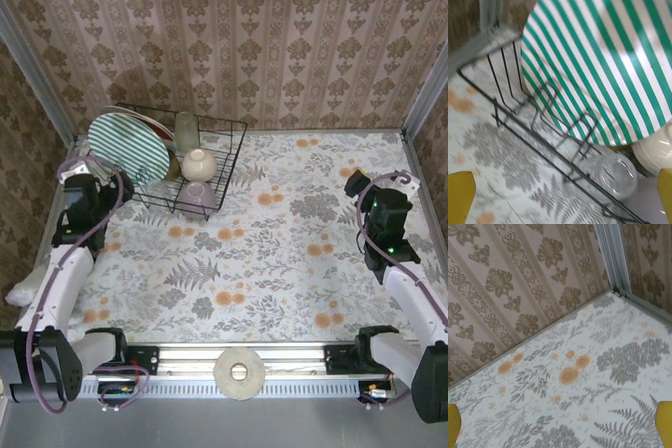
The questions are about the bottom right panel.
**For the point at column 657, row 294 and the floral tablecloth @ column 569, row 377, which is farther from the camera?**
the point at column 657, row 294

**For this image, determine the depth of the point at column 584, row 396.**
34.8 centimetres

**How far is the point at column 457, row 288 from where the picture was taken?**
43.7 centimetres

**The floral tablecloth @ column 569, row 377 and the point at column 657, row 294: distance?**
28.8 centimetres

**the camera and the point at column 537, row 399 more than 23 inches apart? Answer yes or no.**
no

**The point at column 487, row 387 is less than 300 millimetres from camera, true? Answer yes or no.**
no

